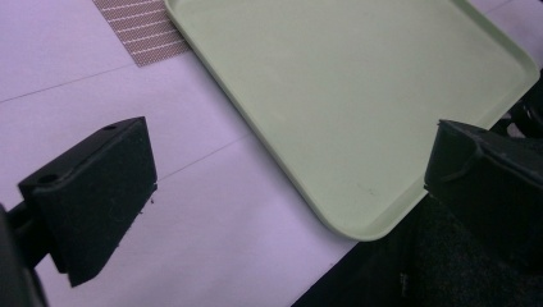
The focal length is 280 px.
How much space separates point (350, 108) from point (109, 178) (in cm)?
21.0

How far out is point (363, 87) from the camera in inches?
10.15

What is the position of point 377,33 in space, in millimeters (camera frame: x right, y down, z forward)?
(115, -131, 301)

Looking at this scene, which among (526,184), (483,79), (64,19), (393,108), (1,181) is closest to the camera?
(526,184)

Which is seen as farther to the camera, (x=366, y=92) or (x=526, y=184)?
(x=366, y=92)

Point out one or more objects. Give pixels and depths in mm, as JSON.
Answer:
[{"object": "tray", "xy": [359, 96], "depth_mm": 251}]

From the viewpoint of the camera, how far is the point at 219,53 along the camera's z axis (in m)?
0.23

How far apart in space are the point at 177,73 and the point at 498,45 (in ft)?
1.33

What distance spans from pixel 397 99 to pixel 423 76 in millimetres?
56

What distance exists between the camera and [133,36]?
21.8 cm

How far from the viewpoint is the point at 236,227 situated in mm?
173

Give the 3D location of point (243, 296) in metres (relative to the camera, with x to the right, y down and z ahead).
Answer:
(-0.016, 0.081, 0.157)

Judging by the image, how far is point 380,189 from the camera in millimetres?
212

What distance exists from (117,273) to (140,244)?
0.056 ft

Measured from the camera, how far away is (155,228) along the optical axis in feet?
0.53

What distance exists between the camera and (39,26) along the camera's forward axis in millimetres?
199

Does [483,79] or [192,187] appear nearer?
[192,187]

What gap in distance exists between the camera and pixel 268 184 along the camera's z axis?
0.19m
